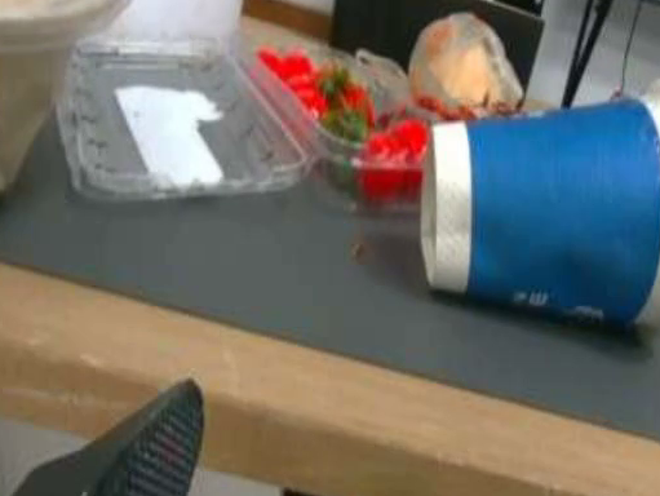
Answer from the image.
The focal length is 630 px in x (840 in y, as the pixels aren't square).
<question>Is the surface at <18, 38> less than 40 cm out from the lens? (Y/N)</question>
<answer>Y</answer>
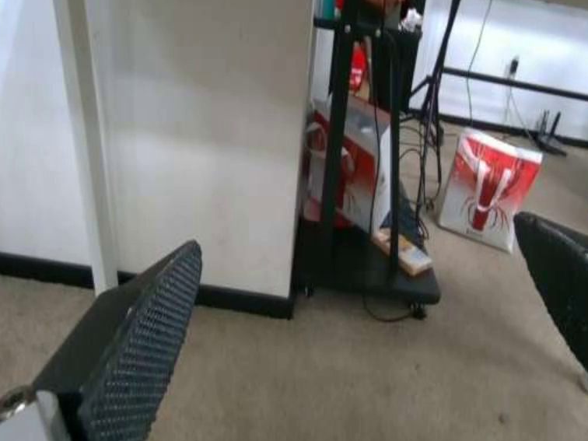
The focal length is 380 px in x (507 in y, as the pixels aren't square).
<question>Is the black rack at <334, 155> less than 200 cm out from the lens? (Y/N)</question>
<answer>Y</answer>
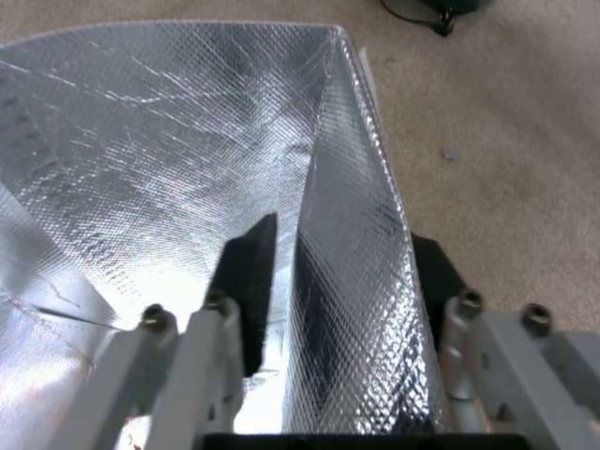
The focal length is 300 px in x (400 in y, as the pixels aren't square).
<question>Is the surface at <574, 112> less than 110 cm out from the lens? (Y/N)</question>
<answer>Y</answer>
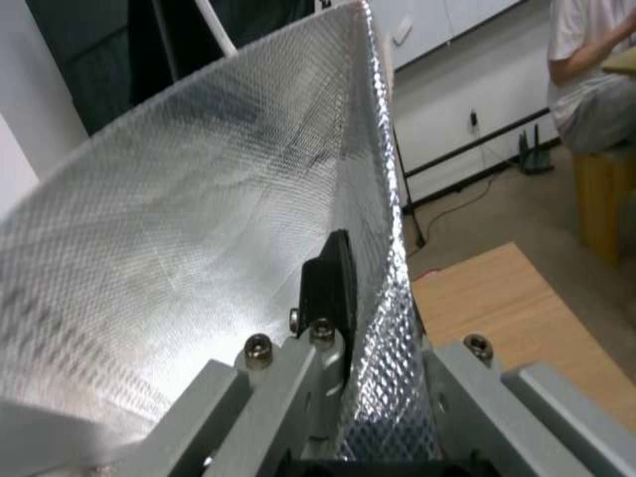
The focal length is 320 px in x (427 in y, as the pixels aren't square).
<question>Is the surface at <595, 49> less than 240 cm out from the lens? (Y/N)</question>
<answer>Y</answer>
